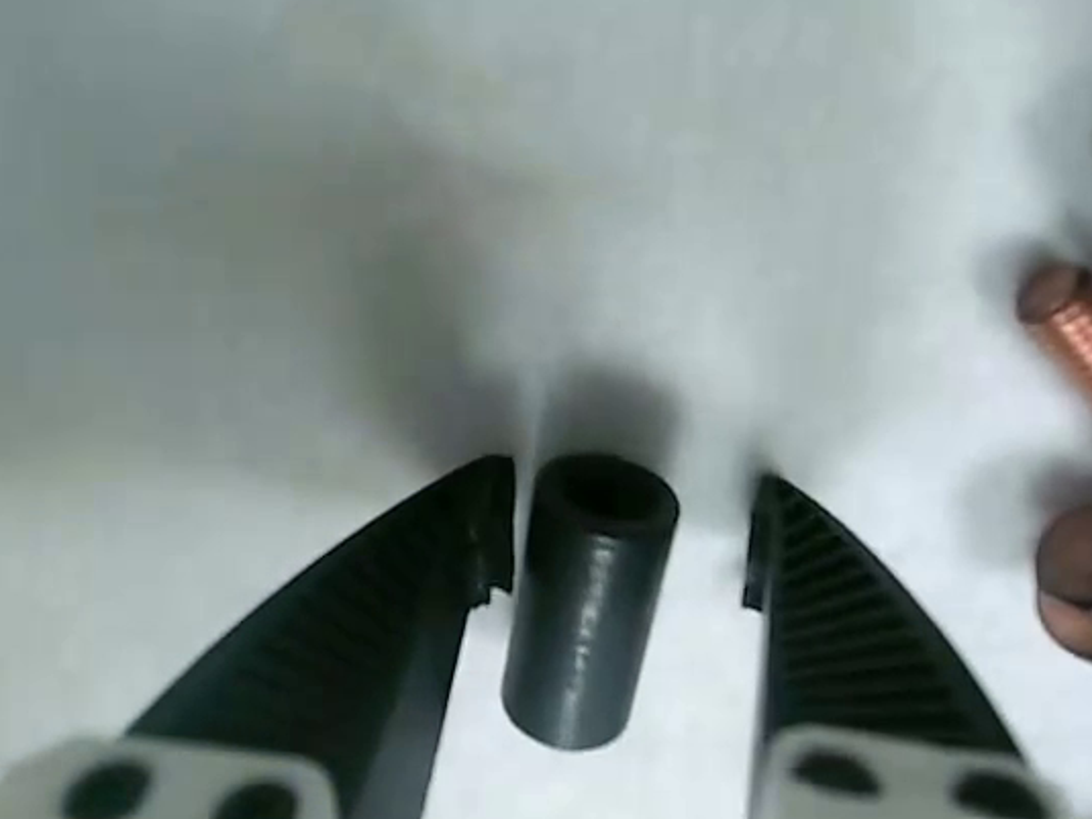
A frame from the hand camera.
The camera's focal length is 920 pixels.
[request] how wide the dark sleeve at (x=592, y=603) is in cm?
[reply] About 1.9 cm
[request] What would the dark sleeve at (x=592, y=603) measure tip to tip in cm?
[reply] About 4.3 cm
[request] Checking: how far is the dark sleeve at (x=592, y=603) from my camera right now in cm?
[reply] About 12.2 cm
